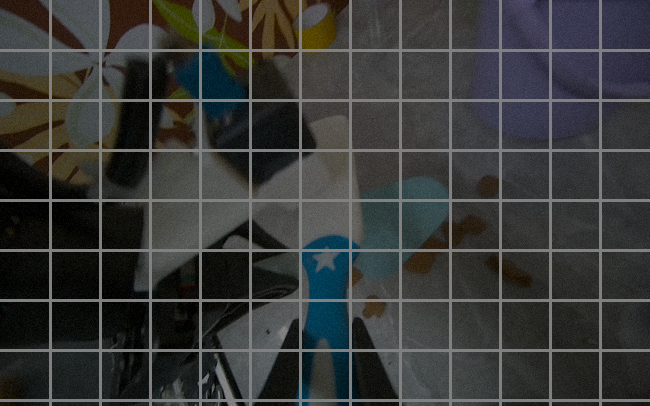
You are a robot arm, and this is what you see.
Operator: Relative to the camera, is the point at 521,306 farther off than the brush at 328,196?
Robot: Yes
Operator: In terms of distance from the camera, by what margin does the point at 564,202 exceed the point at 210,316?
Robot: 14.9 cm
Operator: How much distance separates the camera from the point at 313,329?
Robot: 8.2 cm
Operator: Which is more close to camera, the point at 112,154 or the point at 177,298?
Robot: The point at 112,154
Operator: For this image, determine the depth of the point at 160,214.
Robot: 9.3 cm
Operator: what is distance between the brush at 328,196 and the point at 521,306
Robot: 24.5 cm
